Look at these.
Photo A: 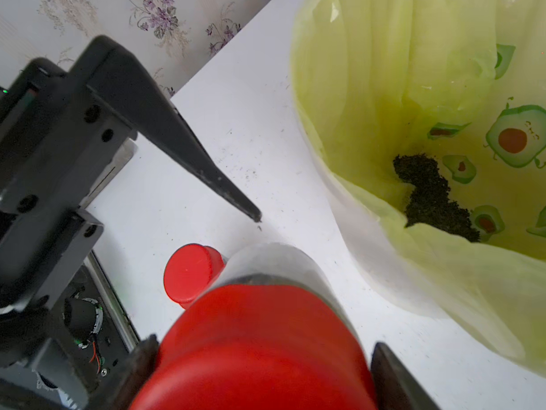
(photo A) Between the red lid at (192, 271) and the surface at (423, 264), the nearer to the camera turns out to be the surface at (423, 264).
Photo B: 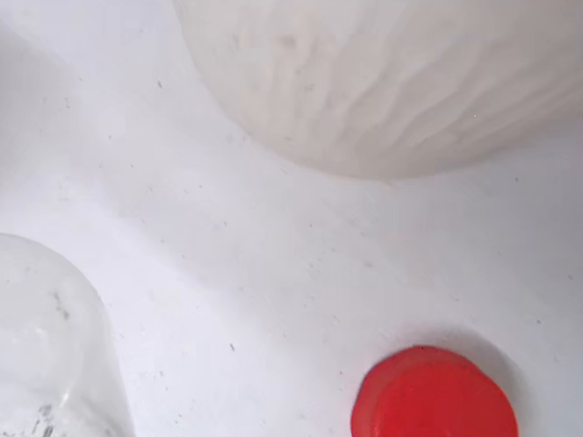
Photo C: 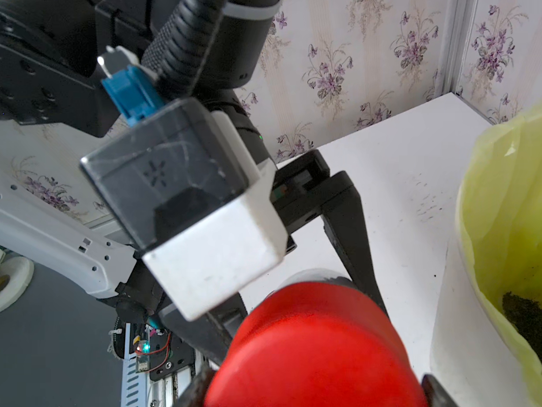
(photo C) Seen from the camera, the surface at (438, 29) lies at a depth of 67.0 centimetres.
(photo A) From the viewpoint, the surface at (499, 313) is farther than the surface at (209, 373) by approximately 6.6 centimetres.
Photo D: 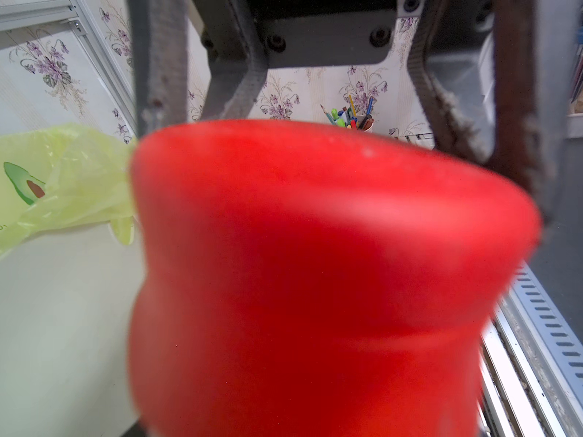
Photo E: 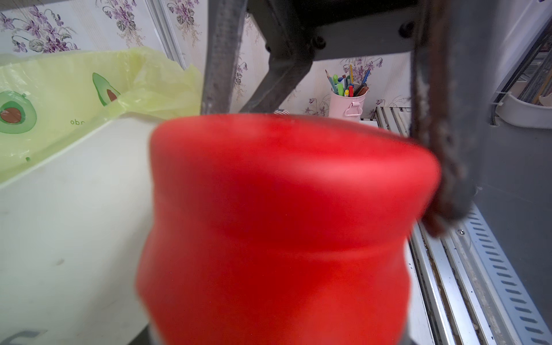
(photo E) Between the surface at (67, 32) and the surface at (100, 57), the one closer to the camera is the surface at (100, 57).
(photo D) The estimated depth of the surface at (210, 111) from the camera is 8.3 centimetres.
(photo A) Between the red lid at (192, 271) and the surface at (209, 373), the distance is 29.3 centimetres.
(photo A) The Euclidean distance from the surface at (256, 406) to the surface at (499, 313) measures 11.9 centimetres.
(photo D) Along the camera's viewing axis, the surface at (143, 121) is 6.9 centimetres out.
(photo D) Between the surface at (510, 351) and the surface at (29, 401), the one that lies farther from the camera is the surface at (510, 351).
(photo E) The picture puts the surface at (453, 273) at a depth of 31.7 centimetres.
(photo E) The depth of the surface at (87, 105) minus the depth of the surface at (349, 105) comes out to -27.7 centimetres.
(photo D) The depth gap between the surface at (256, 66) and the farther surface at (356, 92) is 54.9 centimetres.
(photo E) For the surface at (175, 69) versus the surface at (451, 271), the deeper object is the surface at (451, 271).
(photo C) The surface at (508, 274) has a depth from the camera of 33.6 centimetres.
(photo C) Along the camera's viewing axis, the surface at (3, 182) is 34.0 centimetres out.
